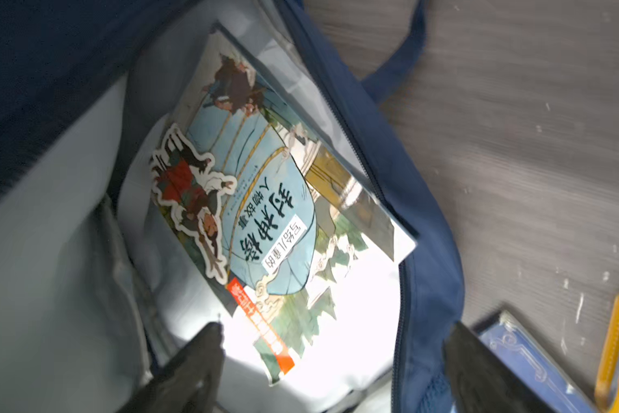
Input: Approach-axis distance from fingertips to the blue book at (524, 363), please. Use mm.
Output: 52 mm
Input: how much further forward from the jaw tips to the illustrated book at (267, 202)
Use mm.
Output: 110 mm
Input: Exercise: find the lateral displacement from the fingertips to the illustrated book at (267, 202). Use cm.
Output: 5.2 cm left
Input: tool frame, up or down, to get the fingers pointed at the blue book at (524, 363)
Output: down
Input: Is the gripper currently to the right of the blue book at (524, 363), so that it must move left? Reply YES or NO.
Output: NO
